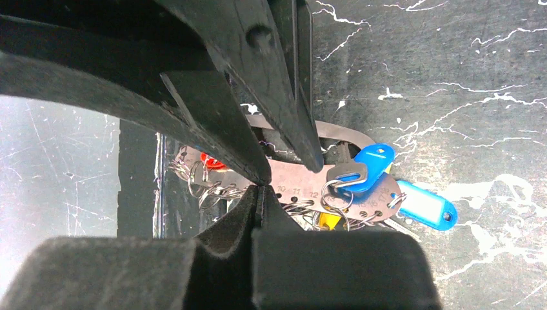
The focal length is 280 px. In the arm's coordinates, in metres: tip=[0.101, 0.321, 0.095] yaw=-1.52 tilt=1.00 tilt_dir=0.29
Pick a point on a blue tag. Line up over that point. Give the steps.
Blue tag: at (424, 206)
Going straight down, the gripper lands at: (297, 187)
Gap right in the image ≈ 0.089 m
Gap up in the image ≈ -0.013 m
Image right, in the arm's axes = (cos(yaw), sin(yaw)) = (cos(-1.52), sin(-1.52)) = (0.051, -0.999)
Image up, in the arm's axes = (-sin(yaw), cos(yaw)) = (0.999, 0.051)
Move = gap right × image right + gap up × image up = 0.089 × (0.051, -0.999) + (-0.013) × (0.999, 0.051) = (-0.008, -0.090) m
Target = tip + move = (0.101, 0.321) + (-0.008, -0.090) = (0.093, 0.231) m
Distance to move = √((-0.008)² + (-0.090)²) = 0.090 m
Lined up before moving (within 0.02 m)? 0.090 ≥ 0.02, so no
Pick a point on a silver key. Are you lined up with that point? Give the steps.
Silver key: at (348, 168)
Going straight down, the gripper lands at: (297, 187)
Gap right in the image ≈ 0.044 m
Gap up in the image ≈ 0.013 m
Image right, in the arm's axes = (cos(yaw), sin(yaw)) = (cos(-1.52), sin(-1.52)) = (0.051, -0.999)
Image up, in the arm's axes = (-sin(yaw), cos(yaw)) = (0.999, 0.051)
Move = gap right × image right + gap up × image up = 0.044 × (0.051, -0.999) + 0.013 × (0.999, 0.051) = (0.015, -0.043) m
Target = tip + move = (0.101, 0.321) + (0.015, -0.043) = (0.116, 0.278) m
Distance to move = √(0.015² + (-0.043)²) = 0.046 m
Lined up (within 0.02 m)? 0.046 ≥ 0.02, so no
